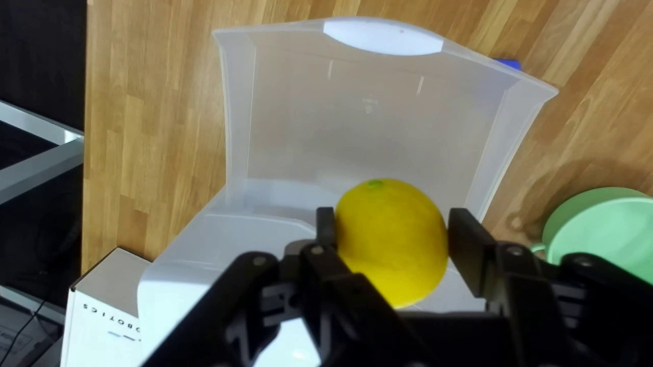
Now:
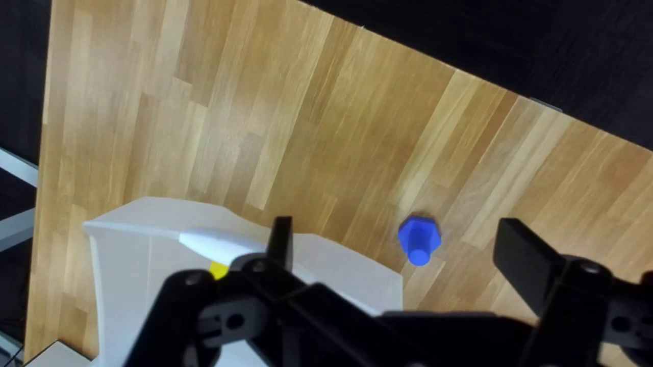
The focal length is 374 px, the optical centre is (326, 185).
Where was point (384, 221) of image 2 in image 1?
hidden
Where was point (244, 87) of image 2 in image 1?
out of view
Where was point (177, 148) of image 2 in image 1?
[241, 13]
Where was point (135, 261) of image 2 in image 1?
[244, 97]
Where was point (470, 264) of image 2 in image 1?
[548, 105]
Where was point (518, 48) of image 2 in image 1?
out of view
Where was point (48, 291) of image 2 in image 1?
[104, 197]
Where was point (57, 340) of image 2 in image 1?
[116, 247]
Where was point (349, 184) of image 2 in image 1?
hidden
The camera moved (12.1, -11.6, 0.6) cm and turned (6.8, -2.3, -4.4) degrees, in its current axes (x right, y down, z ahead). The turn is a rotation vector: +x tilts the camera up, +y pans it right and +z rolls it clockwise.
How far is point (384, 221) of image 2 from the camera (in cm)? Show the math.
Match in image 1: hidden, so can't triangulate
Depth ~ 45.1 cm
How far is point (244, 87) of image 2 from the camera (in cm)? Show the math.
Match in image 1: out of view, so can't triangulate
Depth ~ 43.9 cm
